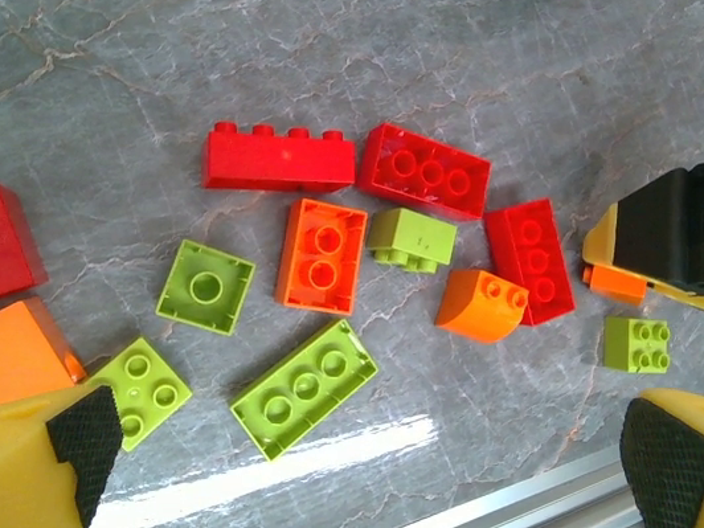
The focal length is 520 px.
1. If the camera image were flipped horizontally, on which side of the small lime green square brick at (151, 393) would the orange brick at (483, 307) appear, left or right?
Left
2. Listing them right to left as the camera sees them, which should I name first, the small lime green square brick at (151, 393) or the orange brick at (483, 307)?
The orange brick
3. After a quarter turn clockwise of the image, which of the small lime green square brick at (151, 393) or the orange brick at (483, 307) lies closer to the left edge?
The small lime green square brick
